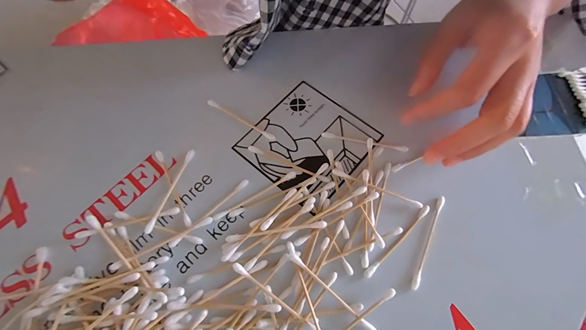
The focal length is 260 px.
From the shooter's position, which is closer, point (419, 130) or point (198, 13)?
point (419, 130)

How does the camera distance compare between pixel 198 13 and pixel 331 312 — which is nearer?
pixel 331 312

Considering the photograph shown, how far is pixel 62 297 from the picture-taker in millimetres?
171

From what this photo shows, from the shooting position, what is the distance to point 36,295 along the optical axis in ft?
0.590

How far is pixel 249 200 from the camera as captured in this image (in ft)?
0.662

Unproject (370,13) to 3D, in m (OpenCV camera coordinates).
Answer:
(0.075, -0.146, 0.251)

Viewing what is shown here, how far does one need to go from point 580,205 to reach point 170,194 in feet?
1.042

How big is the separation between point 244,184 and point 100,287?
0.115m

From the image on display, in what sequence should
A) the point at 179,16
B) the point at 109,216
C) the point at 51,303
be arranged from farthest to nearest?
the point at 179,16 → the point at 109,216 → the point at 51,303

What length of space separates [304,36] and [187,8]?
427mm

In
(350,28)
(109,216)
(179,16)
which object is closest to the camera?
(109,216)

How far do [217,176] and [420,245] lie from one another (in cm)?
16.4

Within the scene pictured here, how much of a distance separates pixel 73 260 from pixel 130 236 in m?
0.043

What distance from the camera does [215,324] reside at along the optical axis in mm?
168

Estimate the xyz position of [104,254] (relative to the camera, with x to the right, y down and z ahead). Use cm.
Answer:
(-13.8, 6.5, 19.1)

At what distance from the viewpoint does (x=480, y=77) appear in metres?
0.165

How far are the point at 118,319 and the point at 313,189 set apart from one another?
15.3 cm

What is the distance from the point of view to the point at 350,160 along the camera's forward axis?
0.214m

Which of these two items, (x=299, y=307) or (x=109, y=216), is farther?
(x=109, y=216)

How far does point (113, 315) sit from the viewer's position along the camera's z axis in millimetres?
162

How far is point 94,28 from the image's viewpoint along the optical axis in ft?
1.851

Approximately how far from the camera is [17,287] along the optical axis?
18.6 cm

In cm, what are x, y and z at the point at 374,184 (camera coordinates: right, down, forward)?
(6.4, 1.6, 20.4)
